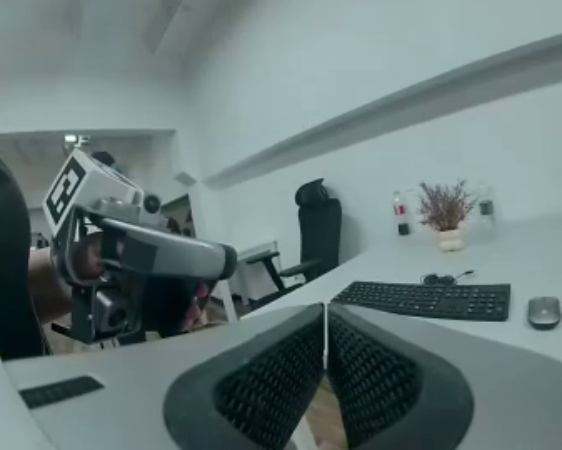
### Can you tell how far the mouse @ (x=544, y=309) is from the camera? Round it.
1 foot

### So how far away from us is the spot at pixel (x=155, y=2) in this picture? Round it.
6 feet

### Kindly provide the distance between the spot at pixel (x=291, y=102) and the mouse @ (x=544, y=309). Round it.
5 feet

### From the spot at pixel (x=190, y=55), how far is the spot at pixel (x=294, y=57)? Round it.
6 feet

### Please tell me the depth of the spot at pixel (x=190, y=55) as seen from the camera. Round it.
9 feet

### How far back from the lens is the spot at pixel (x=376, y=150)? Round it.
4 feet

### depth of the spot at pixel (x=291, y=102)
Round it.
5 feet

